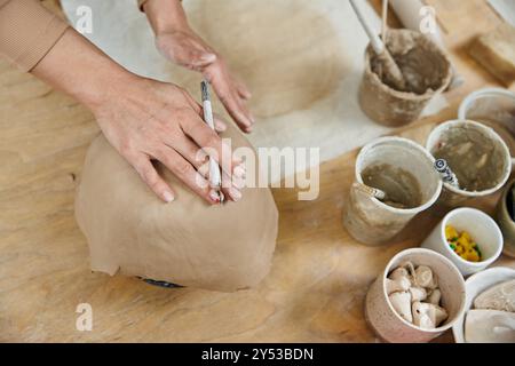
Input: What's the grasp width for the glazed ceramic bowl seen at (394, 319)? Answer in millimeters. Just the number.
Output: 94
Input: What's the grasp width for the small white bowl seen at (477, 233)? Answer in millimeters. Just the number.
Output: 77
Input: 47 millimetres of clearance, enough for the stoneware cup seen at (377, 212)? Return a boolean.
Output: false
